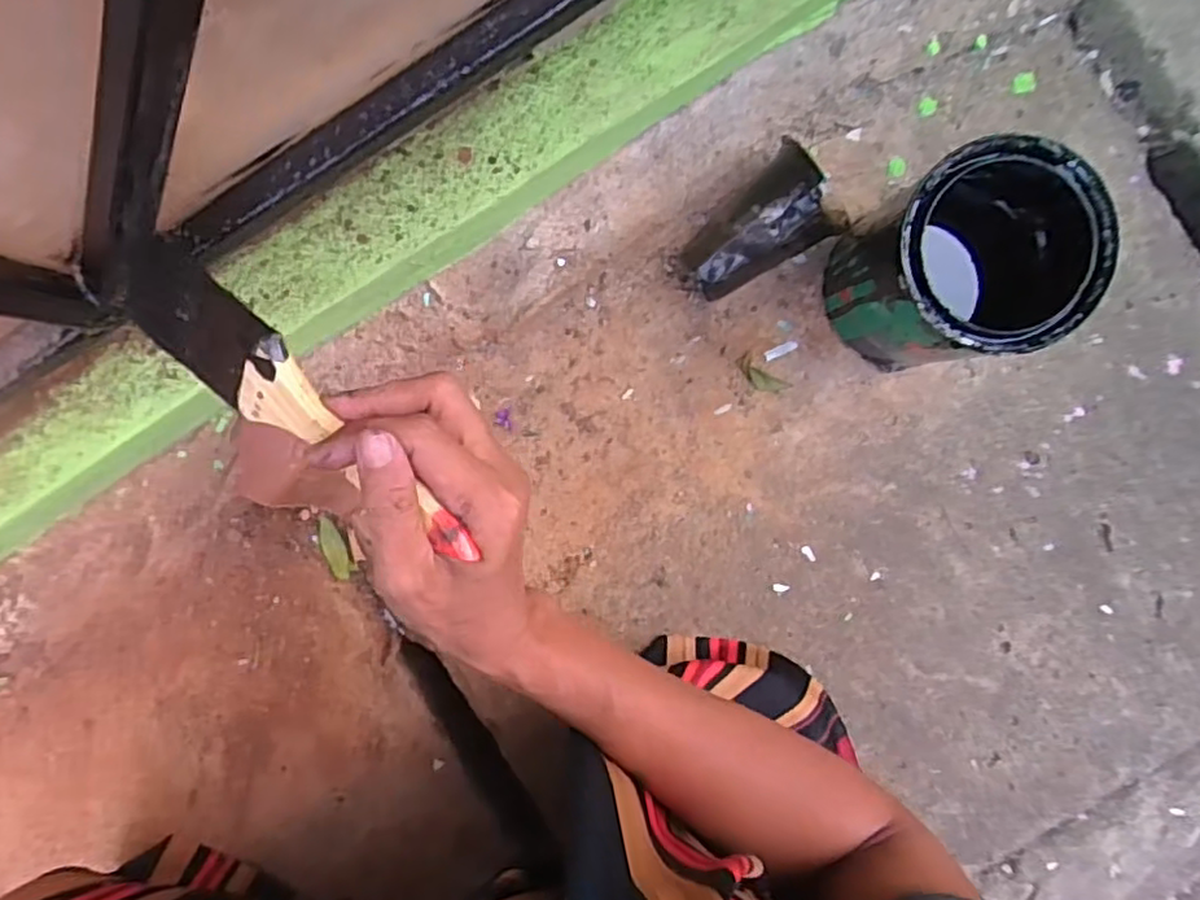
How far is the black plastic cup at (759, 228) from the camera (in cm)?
44.8
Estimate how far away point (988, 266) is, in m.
0.366
